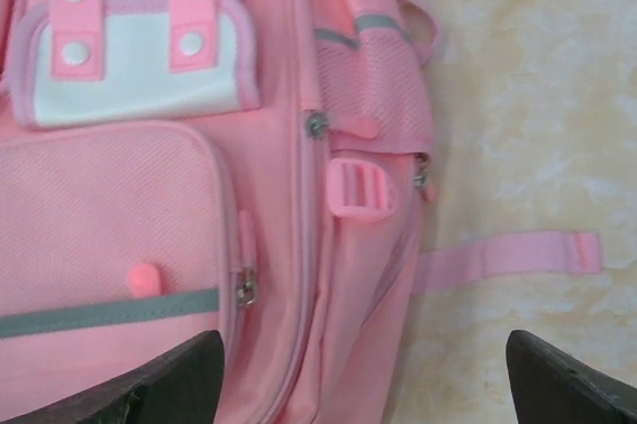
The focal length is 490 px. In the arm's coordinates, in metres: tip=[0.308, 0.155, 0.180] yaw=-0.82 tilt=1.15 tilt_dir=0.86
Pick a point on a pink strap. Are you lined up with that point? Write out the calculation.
Pink strap: at (531, 251)
Where the gripper would land if lowered vertically: (427, 373)
Offset right in the picture ≈ 0.068 m
Offset up in the picture ≈ 0.075 m
Picture right, in the arm's axes = (cos(yaw), sin(yaw)) = (cos(-0.82), sin(-0.82)) = (0.682, -0.731)
Picture up, in the arm's axes = (-sin(yaw), cos(yaw)) = (0.731, 0.682)
Move = offset right × picture right + offset up × picture up = 0.068 × (0.682, -0.731) + 0.075 × (0.731, 0.682) = (0.101, 0.001) m
New position = tip + move = (0.308, 0.155) + (0.101, 0.001) = (0.409, 0.156) m
Length of the move = √(0.101² + 0.001²) = 0.101 m
Lined up (within 0.02 m)? 0.101 ≥ 0.02, so no
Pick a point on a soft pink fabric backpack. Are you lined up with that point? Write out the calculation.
Soft pink fabric backpack: at (169, 148)
Where the gripper would land if lowered vertically: (427, 373)
Offset right in the picture ≈ -0.101 m
Offset up in the picture ≈ 0.093 m
Picture right, in the arm's axes = (cos(yaw), sin(yaw)) = (cos(-0.82), sin(-0.82)) = (0.682, -0.731)
Picture up, in the arm's axes = (-sin(yaw), cos(yaw)) = (0.731, 0.682)
Move = offset right × picture right + offset up × picture up = -0.101 × (0.682, -0.731) + 0.093 × (0.731, 0.682) = (-0.001, 0.137) m
New position = tip + move = (0.308, 0.155) + (-0.001, 0.137) = (0.307, 0.292) m
Length of the move = √((-0.001)² + 0.137²) = 0.137 m
Lined up (within 0.02 m)? 0.137 ≥ 0.02, so no
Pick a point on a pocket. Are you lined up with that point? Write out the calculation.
Pocket: at (115, 61)
Where the gripper would land if lowered vertically: (427, 373)
Offset right in the picture ≈ -0.137 m
Offset up in the picture ≈ 0.144 m
Picture right, in the arm's axes = (cos(yaw), sin(yaw)) = (cos(-0.82), sin(-0.82)) = (0.682, -0.731)
Picture up, in the arm's axes = (-sin(yaw), cos(yaw)) = (0.731, 0.682)
Move = offset right × picture right + offset up × picture up = -0.137 × (0.682, -0.731) + 0.144 × (0.731, 0.682) = (0.012, 0.198) m
New position = tip + move = (0.308, 0.155) + (0.012, 0.198) = (0.320, 0.353) m
Length of the move = √(0.012² + 0.198²) = 0.198 m
Lined up (within 0.02 m)? 0.198 ≥ 0.02, so no
